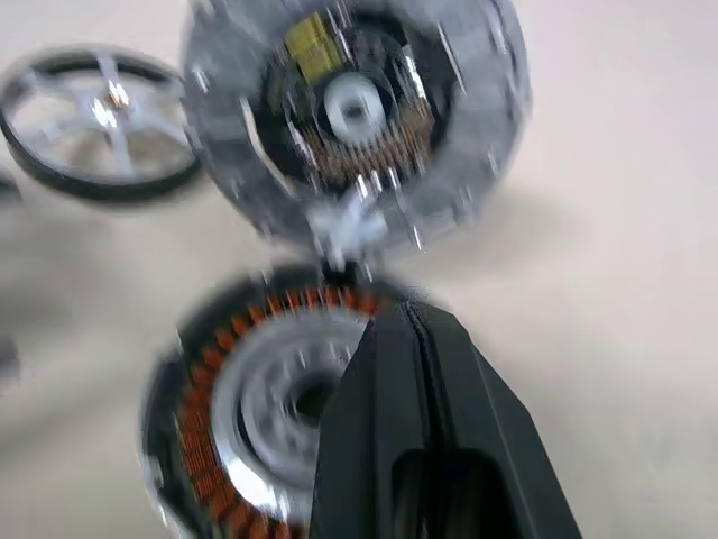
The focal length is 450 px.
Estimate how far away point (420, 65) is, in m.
0.12
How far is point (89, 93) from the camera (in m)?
0.20
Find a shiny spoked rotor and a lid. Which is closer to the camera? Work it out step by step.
Shiny spoked rotor: pixel (93, 118), depth ~ 19.6 cm
Lid: pixel (355, 124), depth ~ 13.2 cm
Comparison: 13.2 < 19.6
Closer: lid
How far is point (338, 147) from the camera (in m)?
0.14
